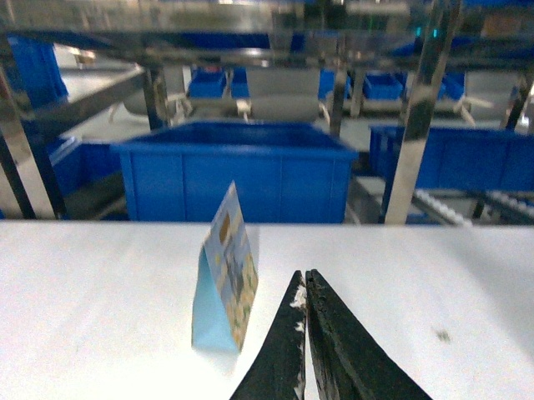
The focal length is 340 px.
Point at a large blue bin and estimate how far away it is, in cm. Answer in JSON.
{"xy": [289, 170], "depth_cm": 64.2}
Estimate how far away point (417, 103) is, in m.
0.498
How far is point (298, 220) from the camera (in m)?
0.684
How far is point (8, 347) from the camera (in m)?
0.379
